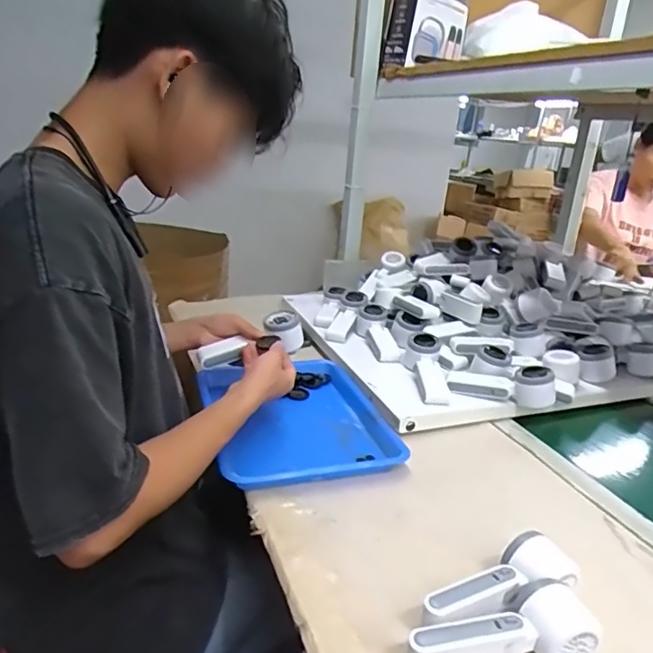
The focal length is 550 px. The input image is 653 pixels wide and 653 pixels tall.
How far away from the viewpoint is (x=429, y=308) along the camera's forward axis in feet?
3.455

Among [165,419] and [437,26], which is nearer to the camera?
[165,419]

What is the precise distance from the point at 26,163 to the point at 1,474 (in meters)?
0.349

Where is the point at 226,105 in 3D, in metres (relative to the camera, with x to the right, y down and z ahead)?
(-0.122, -0.269, 0.666)

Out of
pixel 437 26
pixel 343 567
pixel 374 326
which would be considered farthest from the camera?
pixel 437 26

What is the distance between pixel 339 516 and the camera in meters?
0.648

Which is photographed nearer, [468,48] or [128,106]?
[128,106]

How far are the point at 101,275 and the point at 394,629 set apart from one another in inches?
16.74

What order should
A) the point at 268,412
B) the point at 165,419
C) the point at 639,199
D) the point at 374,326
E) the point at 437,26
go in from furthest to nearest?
the point at 639,199 → the point at 437,26 → the point at 374,326 → the point at 268,412 → the point at 165,419

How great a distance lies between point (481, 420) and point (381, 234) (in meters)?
2.109

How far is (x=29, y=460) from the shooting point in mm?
460

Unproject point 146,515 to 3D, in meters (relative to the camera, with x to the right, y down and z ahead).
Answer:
(-0.174, 0.184, 0.530)

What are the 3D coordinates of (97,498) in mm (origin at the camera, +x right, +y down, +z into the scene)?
(-203, 152, 483)

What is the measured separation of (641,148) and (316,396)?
59.81 inches

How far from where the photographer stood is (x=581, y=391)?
93.1cm

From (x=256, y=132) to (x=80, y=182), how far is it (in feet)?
0.801

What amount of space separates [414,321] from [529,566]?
1.918ft

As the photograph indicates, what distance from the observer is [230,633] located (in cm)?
67.5

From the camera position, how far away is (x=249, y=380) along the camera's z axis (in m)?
0.703

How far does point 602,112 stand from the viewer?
1.497m

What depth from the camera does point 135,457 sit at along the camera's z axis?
513mm

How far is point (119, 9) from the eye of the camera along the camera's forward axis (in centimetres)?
60.2

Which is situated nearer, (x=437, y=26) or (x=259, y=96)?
(x=259, y=96)
